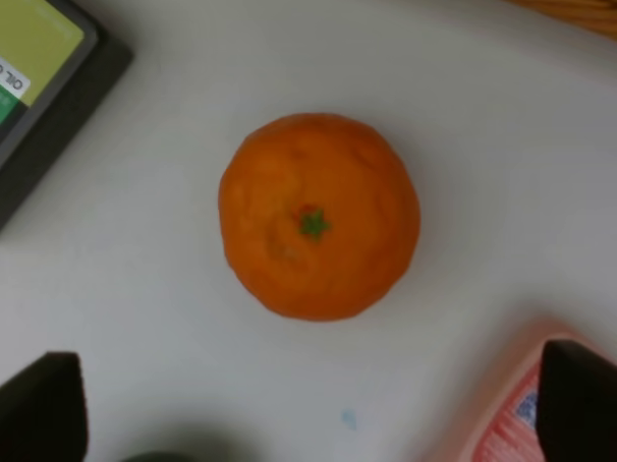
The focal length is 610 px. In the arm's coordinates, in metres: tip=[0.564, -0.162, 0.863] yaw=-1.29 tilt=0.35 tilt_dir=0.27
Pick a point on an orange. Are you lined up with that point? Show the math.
Orange: pixel (319, 217)
Spot straight below the gripper: (302, 308)
Gap right in the picture ~ 0.005 m
Gap up in the picture ~ 0.030 m
Picture right, in the arm's axes = (cos(yaw), sin(yaw)) = (cos(-1.29), sin(-1.29)) = (0.277, -0.961)
Picture up, in the arm's axes = (-sin(yaw), cos(yaw)) = (0.961, 0.277)
Move = gap right * picture right + gap up * picture up = 0.005 * (0.277, -0.961) + 0.030 * (0.961, 0.277) = (0.030, 0.004) m
New position = tip + move = (0.564, -0.162) + (0.030, 0.004) = (0.594, -0.158) m
Length of the move = sqrt(0.030**2 + 0.004**2) = 0.030 m
Lined up (within 0.02 m)? 0.030 >= 0.02, so no
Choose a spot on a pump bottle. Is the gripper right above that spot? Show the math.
Pump bottle: pixel (16, 87)
Spot straight below the gripper: (302, 308)
Gap right in the picture ~ -0.096 m
Gap up in the picture ~ 0.074 m
Picture right, in the arm's axes = (cos(yaw), sin(yaw)) = (cos(-1.29), sin(-1.29)) = (0.277, -0.961)
Picture up, in the arm's axes = (-sin(yaw), cos(yaw)) = (0.961, 0.277)
Move = gap right * picture right + gap up * picture up = -0.096 * (0.277, -0.961) + 0.074 * (0.961, 0.277) = (0.045, 0.113) m
New position = tip + move = (0.564, -0.162) + (0.045, 0.113) = (0.609, -0.049) m
Length of the move = sqrt(0.045**2 + 0.113**2) = 0.122 m
Lined up (within 0.02 m)? 0.122 >= 0.02, so no
